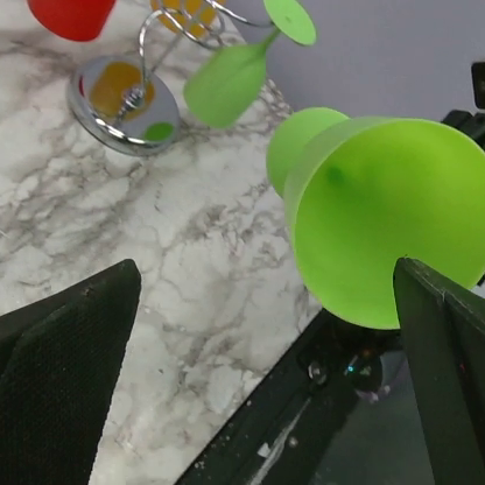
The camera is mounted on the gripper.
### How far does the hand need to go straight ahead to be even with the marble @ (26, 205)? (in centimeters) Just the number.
22.3

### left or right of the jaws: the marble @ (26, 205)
left

